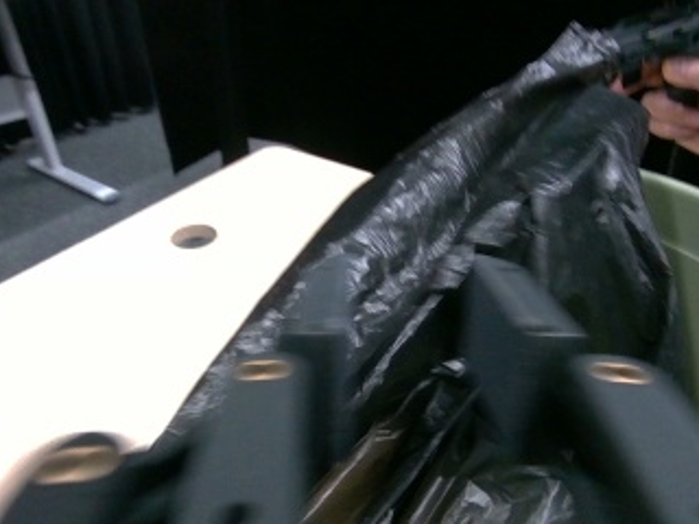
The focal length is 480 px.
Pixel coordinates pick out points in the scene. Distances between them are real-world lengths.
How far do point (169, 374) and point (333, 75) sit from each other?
1357 mm

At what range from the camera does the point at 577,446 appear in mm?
66

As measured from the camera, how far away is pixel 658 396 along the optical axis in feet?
0.20

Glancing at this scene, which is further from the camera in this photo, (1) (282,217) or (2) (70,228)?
(2) (70,228)

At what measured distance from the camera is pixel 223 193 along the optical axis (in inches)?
23.59

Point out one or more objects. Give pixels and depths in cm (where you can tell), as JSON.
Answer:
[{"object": "bag", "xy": [538, 164]}, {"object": "table", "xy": [70, 328], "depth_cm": 40.5}]

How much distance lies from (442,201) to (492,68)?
1260 millimetres

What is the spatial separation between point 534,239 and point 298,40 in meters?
1.57

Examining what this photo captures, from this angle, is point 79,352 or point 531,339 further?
point 79,352

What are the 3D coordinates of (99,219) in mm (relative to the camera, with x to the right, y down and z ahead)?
(-896, -153, 1735)

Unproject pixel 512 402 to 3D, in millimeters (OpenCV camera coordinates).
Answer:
(27, 24, 79)

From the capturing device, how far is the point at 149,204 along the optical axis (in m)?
1.83

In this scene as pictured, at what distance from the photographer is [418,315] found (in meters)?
0.12

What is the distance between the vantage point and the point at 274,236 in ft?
1.74

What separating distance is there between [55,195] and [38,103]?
0.34 metres

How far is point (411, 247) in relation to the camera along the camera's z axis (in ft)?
0.45

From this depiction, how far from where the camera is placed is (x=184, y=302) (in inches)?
17.22

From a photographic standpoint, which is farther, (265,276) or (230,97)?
(230,97)
